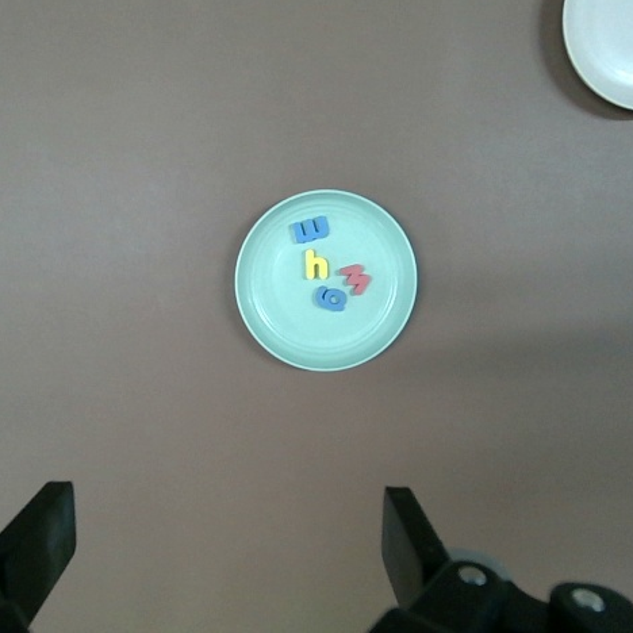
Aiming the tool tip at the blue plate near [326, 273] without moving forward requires 82 millimeters to the right and 70 millimeters up.
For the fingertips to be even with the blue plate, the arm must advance 434 millimeters.
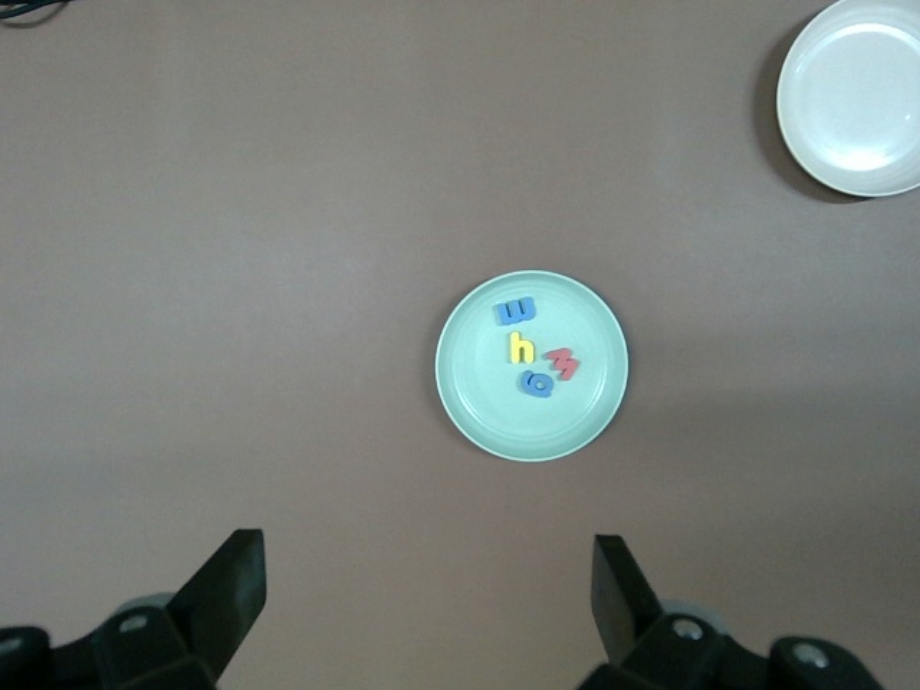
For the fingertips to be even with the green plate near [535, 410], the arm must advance 437 millimeters.
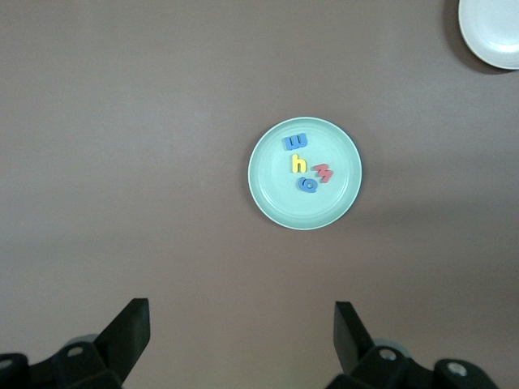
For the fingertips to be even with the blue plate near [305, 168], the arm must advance 411 millimeters.
